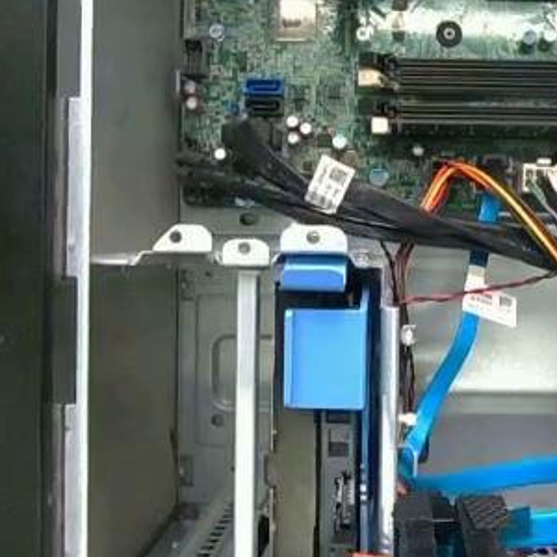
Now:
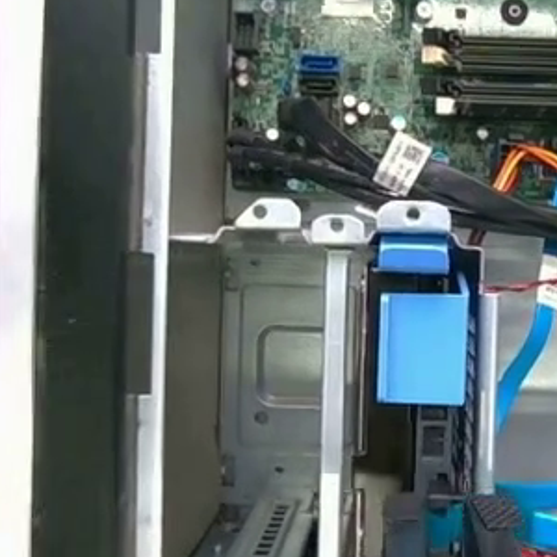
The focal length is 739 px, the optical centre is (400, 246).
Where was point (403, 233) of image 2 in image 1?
[305, 254]
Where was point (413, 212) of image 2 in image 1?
[312, 236]
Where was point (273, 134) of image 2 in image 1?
[221, 154]
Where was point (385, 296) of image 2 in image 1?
[289, 311]
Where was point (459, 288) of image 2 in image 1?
[360, 303]
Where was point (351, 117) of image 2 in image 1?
[294, 137]
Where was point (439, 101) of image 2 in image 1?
[374, 121]
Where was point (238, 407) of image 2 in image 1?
[195, 411]
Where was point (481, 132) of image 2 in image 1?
[417, 150]
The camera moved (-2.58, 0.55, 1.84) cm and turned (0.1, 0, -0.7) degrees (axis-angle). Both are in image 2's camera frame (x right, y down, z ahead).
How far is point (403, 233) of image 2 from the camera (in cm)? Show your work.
Match in image 1: (305, 254)
Lens distortion: small
Corrected for the turn = (305, 254) rotated by (-0.1, 0, 0.7) degrees = (305, 254)
Disparity in x = 305 − 403 = -98 px
Pixels from centre = 305 − 400 = -95 px
Depth = (focal length × move right − pixels from centre × move ahead) / disparity = (739 × (-2.58) − (-95) × 1.84) / (-98) = (-1906.62 − (-174.8)) / (-98) = -1731.82 / (-98) = 17.7 cm
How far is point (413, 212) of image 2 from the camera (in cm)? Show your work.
Match in image 1: (312, 236)
Lens distortion: small
Corrected for the turn = (312, 236) rotated by (-0.1, 0, 0.7) degrees = (312, 236)
Disparity in x = 312 − 413 = -101 px
Pixels from centre = 312 − 400 = -88 px
Depth = (focal length × move right − pixels from centre × move ahead) / disparity = (739 × (-2.58) − (-88) × 1.84) / (-101) = (-1906.62 − (-161.92)) / (-101) = -1744.7 / (-101) = 17.3 cm
